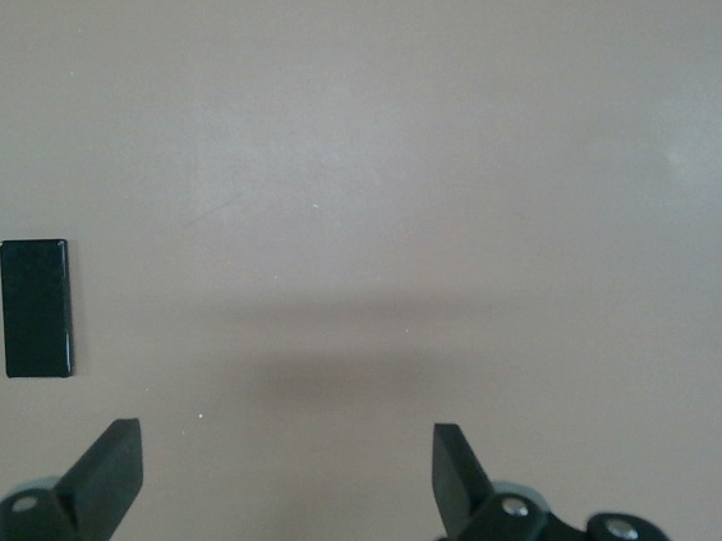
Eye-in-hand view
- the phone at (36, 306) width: 0.077 m
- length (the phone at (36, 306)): 0.155 m
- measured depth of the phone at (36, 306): 0.554 m
